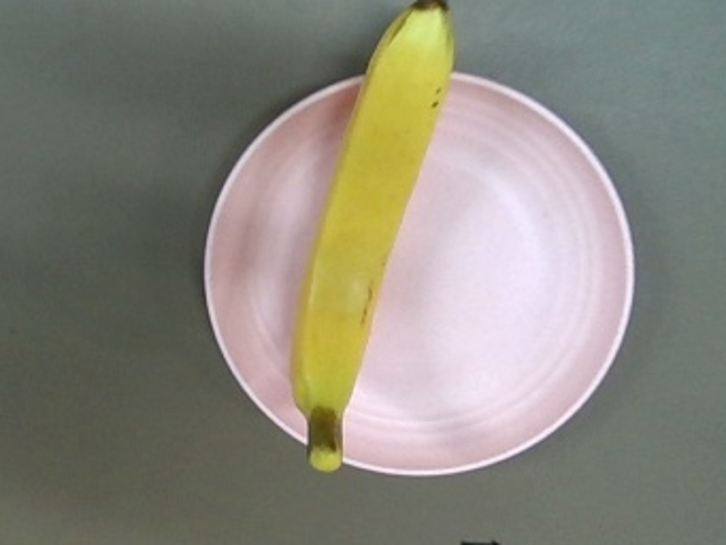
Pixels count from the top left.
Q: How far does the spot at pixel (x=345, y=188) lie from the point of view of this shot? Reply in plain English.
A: Looking through the camera, the spot at pixel (x=345, y=188) is about 34.8 centimetres away.
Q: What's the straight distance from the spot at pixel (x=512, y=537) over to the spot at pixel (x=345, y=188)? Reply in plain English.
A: The 3D distance between the spot at pixel (x=512, y=537) and the spot at pixel (x=345, y=188) comes to 21.9 centimetres.
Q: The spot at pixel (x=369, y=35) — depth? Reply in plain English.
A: The range from the camera to the spot at pixel (x=369, y=35) is 38.1 centimetres.
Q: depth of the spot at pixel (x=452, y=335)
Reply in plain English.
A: The range from the camera to the spot at pixel (x=452, y=335) is 41.0 centimetres.
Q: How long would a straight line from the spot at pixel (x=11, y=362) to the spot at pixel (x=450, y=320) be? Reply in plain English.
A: In the real scene, the spot at pixel (x=11, y=362) and the spot at pixel (x=450, y=320) are separated by 24.0 centimetres, point to point.
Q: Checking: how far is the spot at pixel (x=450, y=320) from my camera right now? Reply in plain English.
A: The spot at pixel (x=450, y=320) has a depth from the camera of 40.8 centimetres.
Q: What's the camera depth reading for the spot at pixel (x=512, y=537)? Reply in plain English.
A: Judging by eye, the spot at pixel (x=512, y=537) is 44.7 centimetres from the camera.
